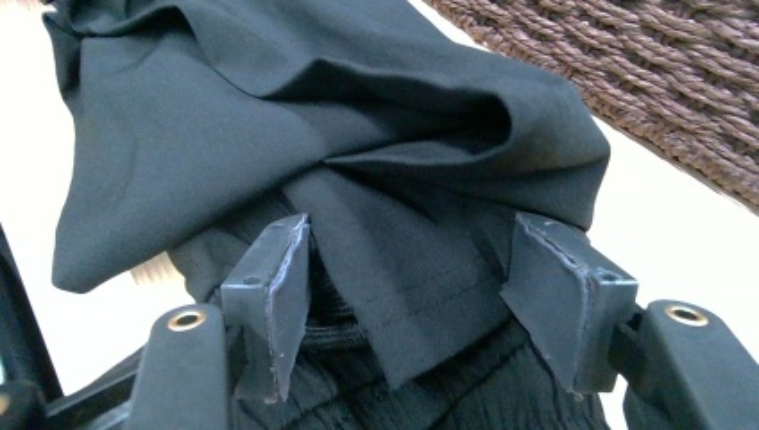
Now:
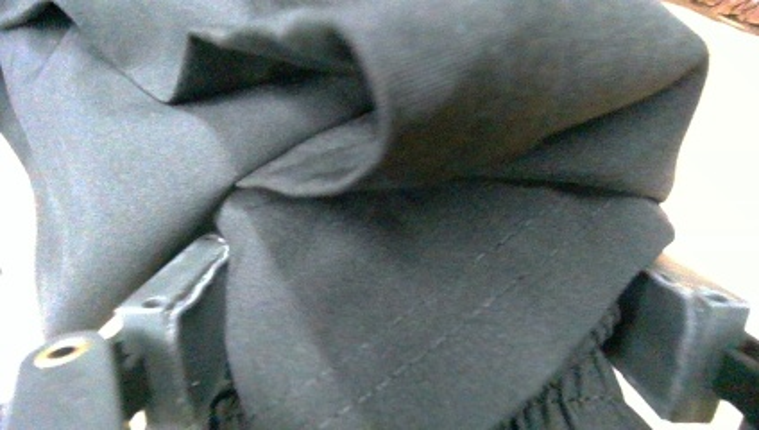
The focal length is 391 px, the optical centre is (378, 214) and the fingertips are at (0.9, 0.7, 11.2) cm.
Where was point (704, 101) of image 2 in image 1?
[607, 173]
